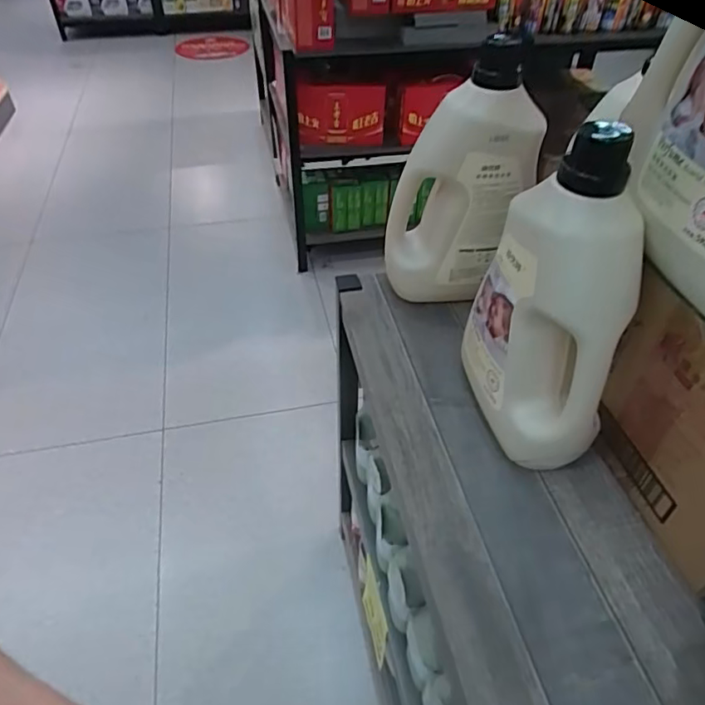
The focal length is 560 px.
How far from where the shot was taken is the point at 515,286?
1.859 feet

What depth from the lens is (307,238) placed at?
2.189m

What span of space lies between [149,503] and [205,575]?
0.895 feet

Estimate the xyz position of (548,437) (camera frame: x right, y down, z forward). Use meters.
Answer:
(0.216, 0.093, 0.613)

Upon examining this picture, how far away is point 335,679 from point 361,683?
0.061 meters

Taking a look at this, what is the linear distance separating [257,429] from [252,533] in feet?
1.103

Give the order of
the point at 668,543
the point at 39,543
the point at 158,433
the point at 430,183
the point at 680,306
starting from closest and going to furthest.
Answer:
the point at 680,306
the point at 668,543
the point at 430,183
the point at 39,543
the point at 158,433

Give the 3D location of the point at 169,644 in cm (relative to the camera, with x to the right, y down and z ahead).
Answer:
(-42.8, 68.4, 129.6)

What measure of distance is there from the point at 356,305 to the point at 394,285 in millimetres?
70

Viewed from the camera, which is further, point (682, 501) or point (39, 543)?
point (39, 543)

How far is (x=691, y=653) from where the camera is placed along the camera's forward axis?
1.706 ft

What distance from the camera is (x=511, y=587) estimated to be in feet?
1.855

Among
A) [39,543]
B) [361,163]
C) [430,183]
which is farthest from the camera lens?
[361,163]

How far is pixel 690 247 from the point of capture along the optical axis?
0.473 meters

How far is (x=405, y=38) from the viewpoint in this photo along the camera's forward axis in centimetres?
164.0

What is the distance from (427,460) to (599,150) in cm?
37.7

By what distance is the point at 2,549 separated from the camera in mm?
1463

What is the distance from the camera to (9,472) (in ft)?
5.193

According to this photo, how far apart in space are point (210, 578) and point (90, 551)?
13.56 inches

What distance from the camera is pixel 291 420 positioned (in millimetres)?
1743

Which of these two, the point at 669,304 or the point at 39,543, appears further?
the point at 39,543

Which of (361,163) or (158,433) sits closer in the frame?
(158,433)

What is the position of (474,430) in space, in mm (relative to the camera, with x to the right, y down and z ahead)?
(153, 98, 696)
